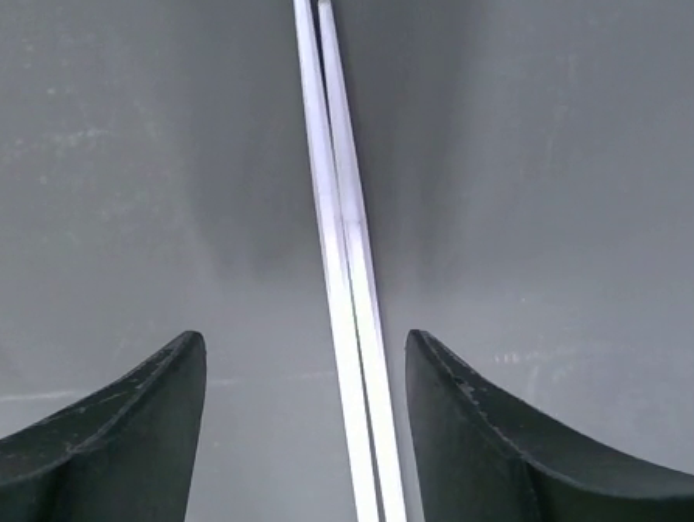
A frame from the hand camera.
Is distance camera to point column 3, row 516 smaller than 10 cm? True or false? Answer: true
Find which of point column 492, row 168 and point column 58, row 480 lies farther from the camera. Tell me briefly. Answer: Farther: point column 492, row 168
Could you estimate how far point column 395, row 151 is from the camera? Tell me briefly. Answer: Depth: 13.8 cm.
